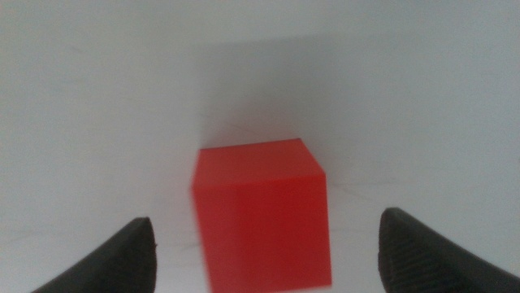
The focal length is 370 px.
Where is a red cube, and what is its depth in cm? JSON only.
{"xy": [258, 187], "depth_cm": 13.5}
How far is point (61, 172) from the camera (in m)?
0.17
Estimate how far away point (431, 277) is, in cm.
8.9
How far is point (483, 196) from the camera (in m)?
0.20
